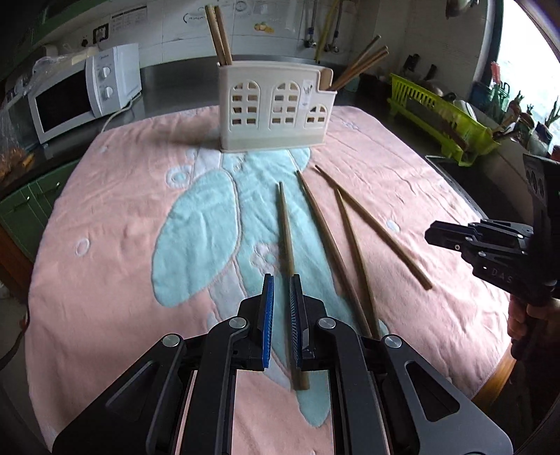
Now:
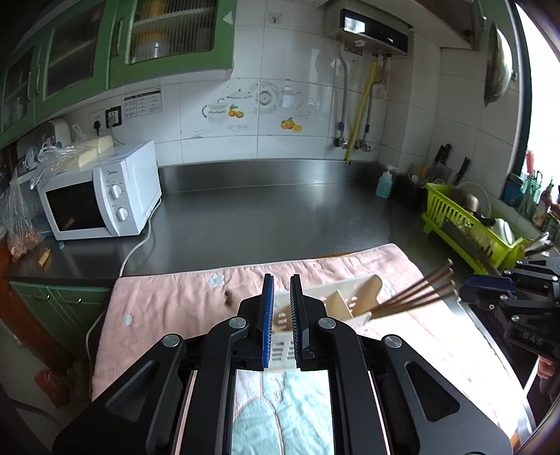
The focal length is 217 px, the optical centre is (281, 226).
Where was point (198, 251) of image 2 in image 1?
[175, 106]
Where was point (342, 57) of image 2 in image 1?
out of view
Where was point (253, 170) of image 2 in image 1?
hidden
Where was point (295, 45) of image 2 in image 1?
out of view
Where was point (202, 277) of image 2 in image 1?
[176, 114]
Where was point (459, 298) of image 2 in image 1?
[427, 156]
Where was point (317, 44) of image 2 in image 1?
out of view
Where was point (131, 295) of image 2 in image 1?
[109, 137]
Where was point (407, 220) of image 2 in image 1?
[374, 105]
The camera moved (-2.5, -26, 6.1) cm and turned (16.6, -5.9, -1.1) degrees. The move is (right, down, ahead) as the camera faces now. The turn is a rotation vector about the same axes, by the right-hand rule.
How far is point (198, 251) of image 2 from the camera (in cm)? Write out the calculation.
In image 1: (175, 106)
Lens distortion: too large to triangulate
Depth ≈ 55.3 cm
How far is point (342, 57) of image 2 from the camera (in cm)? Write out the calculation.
In image 1: out of view, so can't triangulate
Depth ≈ 72.5 cm
